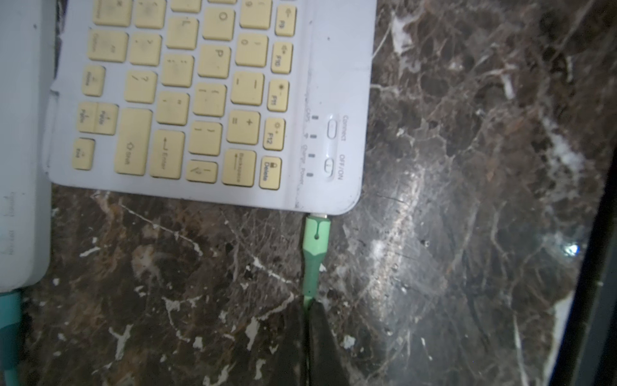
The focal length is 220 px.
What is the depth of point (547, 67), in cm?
10.0
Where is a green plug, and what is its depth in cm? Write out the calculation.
Location: (318, 224)
Edge pixels: (307, 309), (318, 216)
Span in pixels = sqrt((318 - 307)**2 + (309 - 216)**2) = 94 px
Physical span ~ 4.0 cm
Distance from the camera = focal length * physical span / span in pixels = 220 * 4.0 / 94 = 9.4 cm
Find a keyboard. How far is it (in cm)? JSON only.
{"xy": [209, 99], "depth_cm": 9.8}
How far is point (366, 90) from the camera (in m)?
0.099
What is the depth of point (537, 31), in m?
0.101
